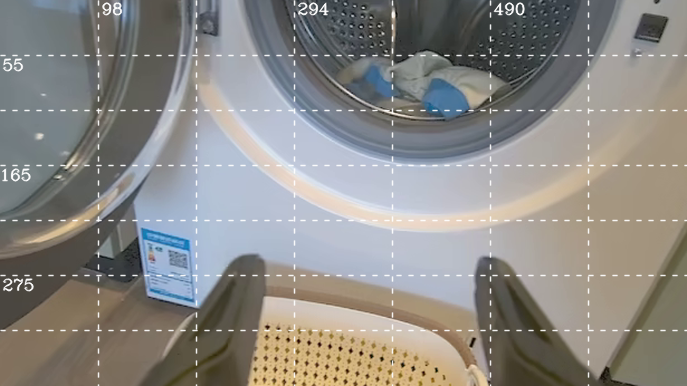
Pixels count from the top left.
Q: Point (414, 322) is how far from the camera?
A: Roughly 60.6 centimeters.
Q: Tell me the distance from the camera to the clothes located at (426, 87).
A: Roughly 65.1 centimeters.
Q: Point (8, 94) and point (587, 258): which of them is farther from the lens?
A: Point (587, 258).
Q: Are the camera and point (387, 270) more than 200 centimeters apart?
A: No.
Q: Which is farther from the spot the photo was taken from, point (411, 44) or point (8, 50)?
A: Point (411, 44).
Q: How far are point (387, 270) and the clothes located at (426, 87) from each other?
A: Roughly 22.1 centimeters.
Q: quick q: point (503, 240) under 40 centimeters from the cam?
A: No.
